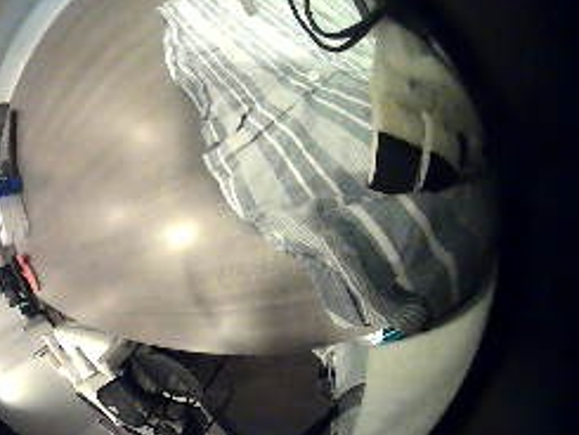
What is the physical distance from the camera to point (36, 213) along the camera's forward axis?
14.3 cm

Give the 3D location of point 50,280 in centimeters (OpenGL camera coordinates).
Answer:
(-75.8, -22.7, -18.5)

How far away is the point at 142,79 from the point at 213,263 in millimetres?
301

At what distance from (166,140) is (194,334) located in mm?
323

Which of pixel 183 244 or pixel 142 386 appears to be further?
pixel 142 386

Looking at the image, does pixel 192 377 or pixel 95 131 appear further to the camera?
pixel 192 377

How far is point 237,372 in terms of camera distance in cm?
123.1

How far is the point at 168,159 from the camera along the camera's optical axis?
0.621 ft

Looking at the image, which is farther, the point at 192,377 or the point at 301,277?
the point at 192,377

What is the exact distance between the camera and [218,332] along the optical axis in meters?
0.244

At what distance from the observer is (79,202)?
0.565ft

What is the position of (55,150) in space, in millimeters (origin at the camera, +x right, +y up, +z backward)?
(-478, 186, -138)

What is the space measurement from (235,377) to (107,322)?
1545 mm

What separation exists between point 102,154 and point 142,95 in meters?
0.126

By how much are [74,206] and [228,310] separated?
38.4 centimetres

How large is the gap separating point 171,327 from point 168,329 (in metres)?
0.012

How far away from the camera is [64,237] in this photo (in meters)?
0.176

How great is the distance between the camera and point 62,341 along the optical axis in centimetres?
54.7

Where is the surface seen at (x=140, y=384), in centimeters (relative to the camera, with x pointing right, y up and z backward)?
(-81.5, -121.5, -60.8)

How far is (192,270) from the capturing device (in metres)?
0.219

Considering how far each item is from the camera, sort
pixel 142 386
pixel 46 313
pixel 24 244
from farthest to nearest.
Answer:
pixel 46 313
pixel 142 386
pixel 24 244

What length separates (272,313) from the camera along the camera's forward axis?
243 millimetres

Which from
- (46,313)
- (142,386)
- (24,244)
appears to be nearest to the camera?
(24,244)
